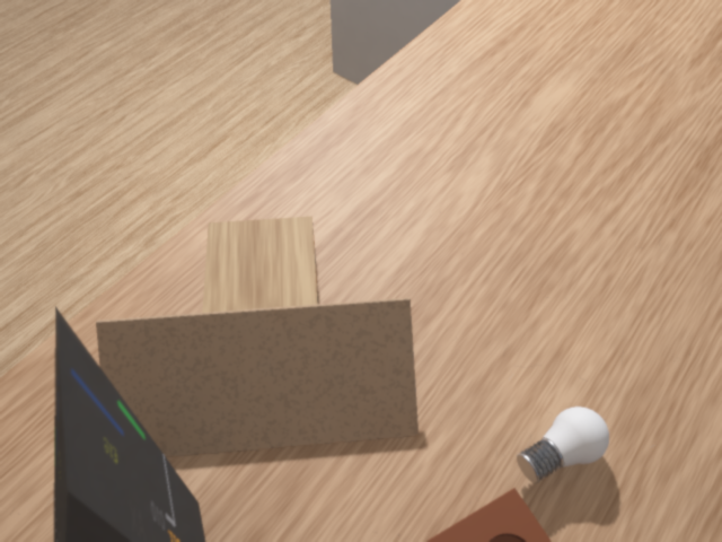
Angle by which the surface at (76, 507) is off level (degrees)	90
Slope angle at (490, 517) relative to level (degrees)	0
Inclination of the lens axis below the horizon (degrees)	55
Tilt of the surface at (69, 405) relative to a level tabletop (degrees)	90
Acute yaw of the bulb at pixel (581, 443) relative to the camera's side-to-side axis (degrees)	30
